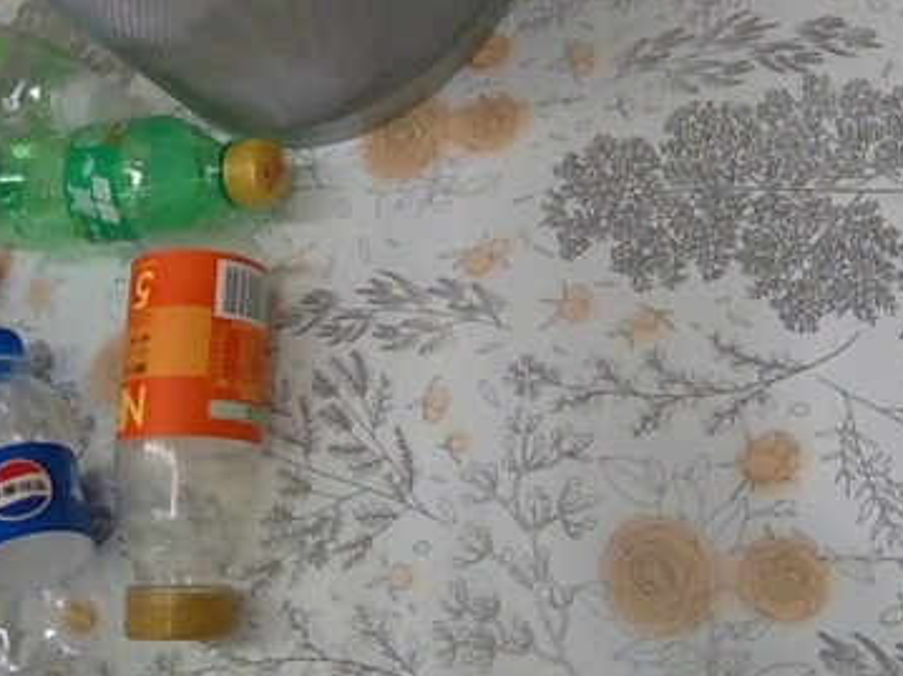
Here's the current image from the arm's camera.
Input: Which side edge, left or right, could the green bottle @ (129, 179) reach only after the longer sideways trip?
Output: Right.
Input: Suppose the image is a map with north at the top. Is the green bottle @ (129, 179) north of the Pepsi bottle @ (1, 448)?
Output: Yes.
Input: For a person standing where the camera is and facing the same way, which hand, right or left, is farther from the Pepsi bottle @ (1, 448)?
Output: Right.
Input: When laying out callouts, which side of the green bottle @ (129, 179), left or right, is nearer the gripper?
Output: Right.
